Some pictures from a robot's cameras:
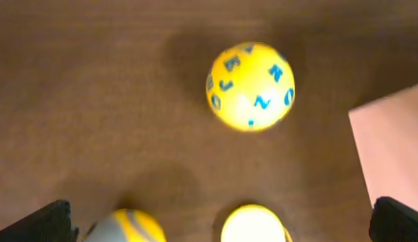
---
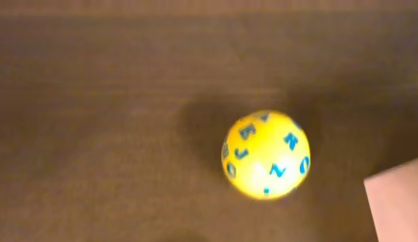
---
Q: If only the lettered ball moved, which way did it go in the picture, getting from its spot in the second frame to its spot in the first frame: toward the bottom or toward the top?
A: toward the top
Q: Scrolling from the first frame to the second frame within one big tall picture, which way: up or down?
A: up
